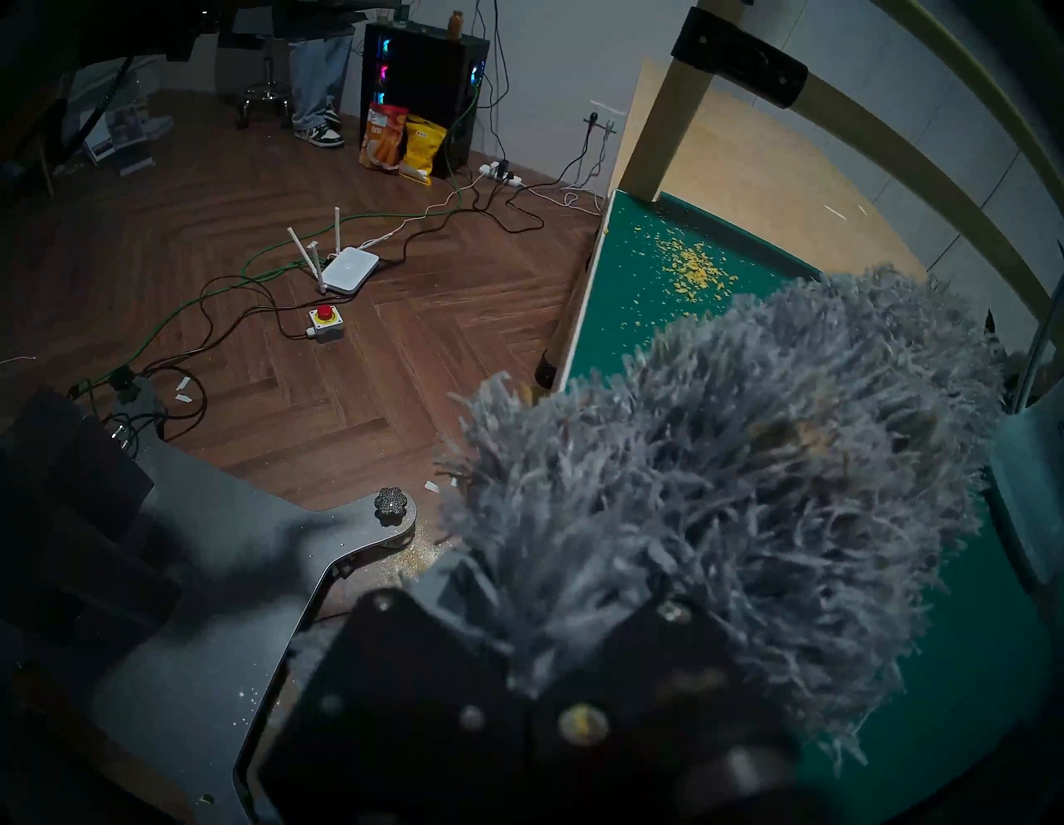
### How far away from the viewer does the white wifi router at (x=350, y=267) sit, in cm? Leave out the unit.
122.1

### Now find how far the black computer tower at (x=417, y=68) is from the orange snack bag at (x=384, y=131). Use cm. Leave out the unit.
28.5

